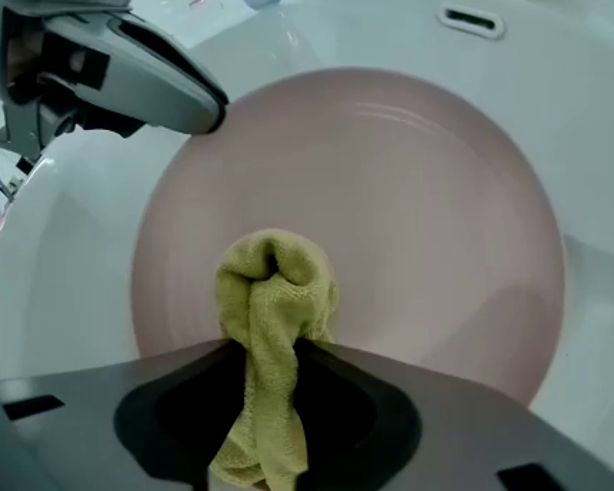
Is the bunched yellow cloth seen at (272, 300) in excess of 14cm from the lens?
no
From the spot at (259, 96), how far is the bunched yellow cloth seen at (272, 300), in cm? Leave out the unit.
11.7
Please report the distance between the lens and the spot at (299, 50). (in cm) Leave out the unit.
26.8
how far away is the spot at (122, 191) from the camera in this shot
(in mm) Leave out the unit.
221
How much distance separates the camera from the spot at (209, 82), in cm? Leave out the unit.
10.0
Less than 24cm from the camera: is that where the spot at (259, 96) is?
yes
